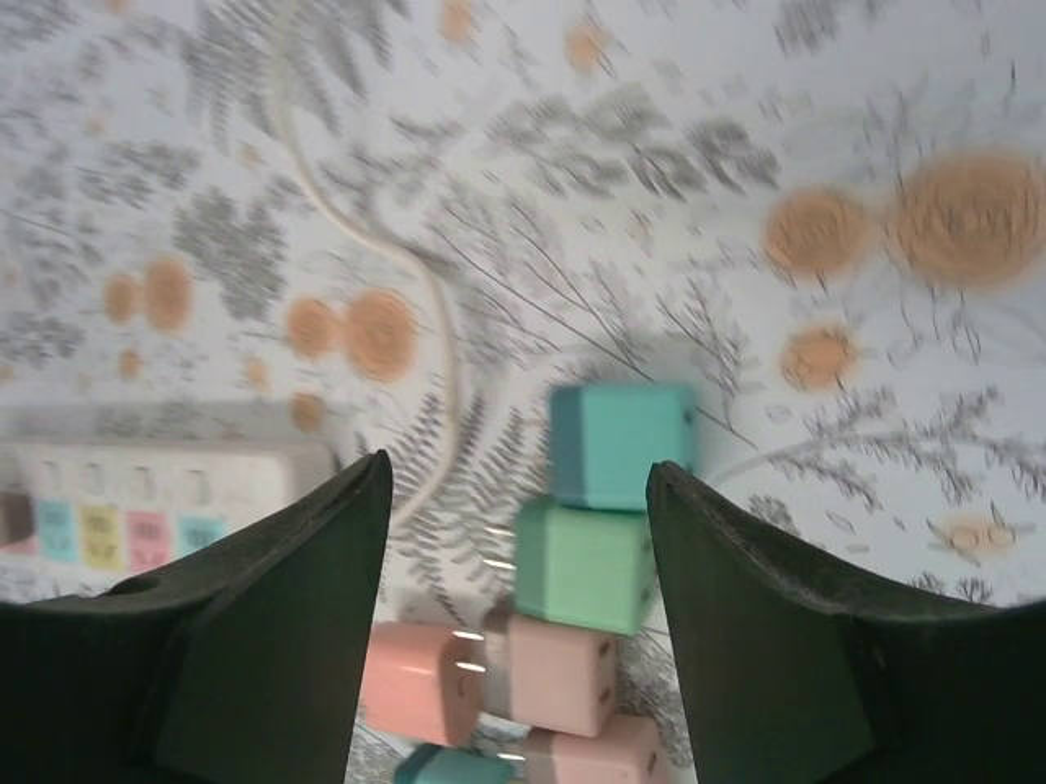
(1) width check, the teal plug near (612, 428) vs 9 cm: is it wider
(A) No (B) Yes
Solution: A
